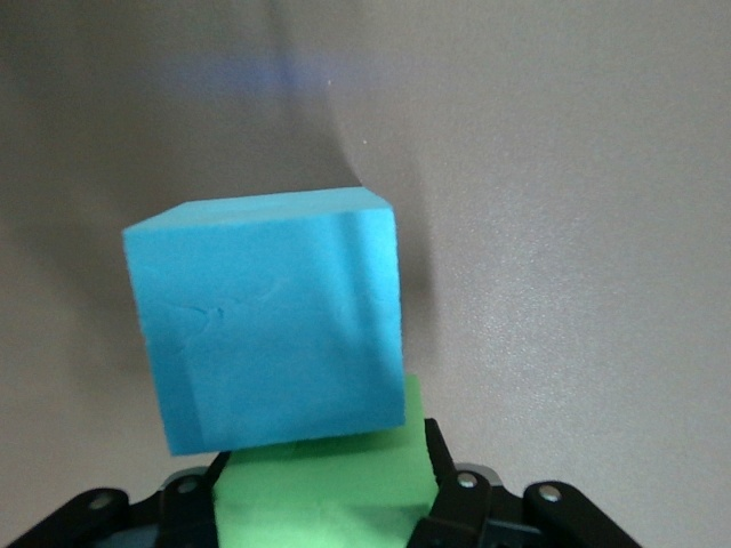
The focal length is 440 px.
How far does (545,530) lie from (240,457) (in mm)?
79

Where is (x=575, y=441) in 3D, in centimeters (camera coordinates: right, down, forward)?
(8.8, 7.0, 18.6)

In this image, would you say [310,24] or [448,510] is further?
[310,24]

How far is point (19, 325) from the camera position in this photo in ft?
0.578

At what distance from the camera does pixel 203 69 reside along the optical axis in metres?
0.149

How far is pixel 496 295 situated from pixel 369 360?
0.260 ft

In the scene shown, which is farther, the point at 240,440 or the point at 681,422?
the point at 681,422

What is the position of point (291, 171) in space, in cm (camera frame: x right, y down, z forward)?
(-2.7, -3.7, 15.8)

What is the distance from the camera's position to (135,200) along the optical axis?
16.2cm

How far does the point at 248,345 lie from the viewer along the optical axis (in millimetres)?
104

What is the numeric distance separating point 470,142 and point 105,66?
128 mm

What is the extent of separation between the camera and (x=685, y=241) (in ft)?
0.532

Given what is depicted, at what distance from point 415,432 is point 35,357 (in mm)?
159

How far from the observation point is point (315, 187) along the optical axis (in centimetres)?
15.9

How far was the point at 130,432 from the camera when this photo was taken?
0.616ft

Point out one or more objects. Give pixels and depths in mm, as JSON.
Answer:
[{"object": "light blue block", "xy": [267, 319], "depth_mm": 104}, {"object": "green block", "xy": [326, 486], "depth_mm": 112}]

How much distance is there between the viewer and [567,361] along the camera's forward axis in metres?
0.176

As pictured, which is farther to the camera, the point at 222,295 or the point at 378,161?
the point at 378,161
